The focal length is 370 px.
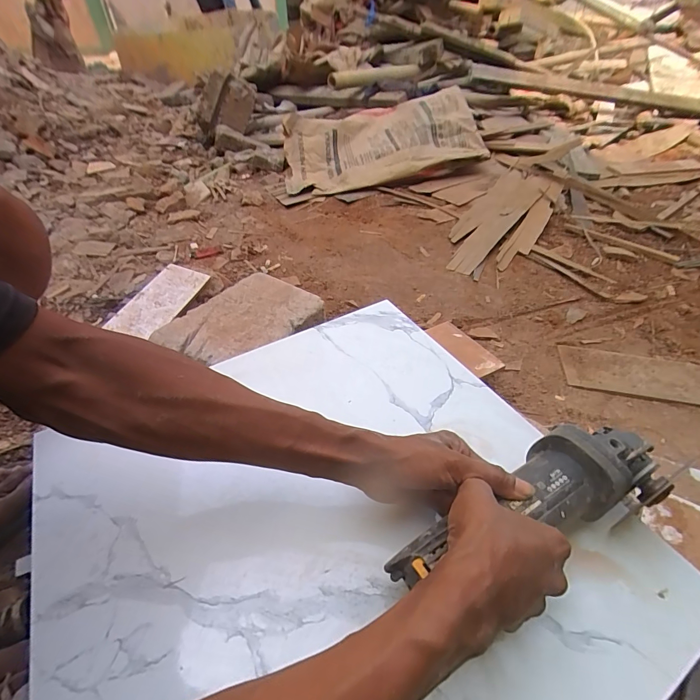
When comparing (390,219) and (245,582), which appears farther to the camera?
(390,219)

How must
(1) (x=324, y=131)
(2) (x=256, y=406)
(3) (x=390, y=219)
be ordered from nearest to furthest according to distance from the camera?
(2) (x=256, y=406) → (3) (x=390, y=219) → (1) (x=324, y=131)

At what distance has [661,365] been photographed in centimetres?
64.7

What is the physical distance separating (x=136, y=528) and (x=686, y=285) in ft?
3.555

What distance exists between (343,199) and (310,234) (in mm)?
194

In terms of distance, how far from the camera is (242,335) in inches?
23.56

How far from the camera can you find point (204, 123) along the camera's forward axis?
1419 millimetres

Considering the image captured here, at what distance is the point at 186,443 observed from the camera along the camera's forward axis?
0.278 m

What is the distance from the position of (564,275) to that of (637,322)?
0.573 feet

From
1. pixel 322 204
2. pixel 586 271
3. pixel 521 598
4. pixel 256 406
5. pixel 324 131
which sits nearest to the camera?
pixel 521 598

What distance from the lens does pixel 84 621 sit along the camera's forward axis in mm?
301

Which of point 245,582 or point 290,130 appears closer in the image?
point 245,582

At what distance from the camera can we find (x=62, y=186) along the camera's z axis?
1.185 meters

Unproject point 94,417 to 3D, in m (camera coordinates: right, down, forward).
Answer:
(-0.177, 0.046, 0.258)

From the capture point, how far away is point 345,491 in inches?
14.65

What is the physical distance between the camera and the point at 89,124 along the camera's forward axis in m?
1.420

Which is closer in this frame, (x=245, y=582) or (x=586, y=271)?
(x=245, y=582)

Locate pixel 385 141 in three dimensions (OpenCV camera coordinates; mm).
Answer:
(116, -683, 1220)

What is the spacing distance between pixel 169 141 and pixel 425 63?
1.130 metres

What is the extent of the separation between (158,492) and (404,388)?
29.6 centimetres

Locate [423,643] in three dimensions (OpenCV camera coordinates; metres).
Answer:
(0.037, 0.149, 0.189)

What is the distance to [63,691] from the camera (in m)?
0.272

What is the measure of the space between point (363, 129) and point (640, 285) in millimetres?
988
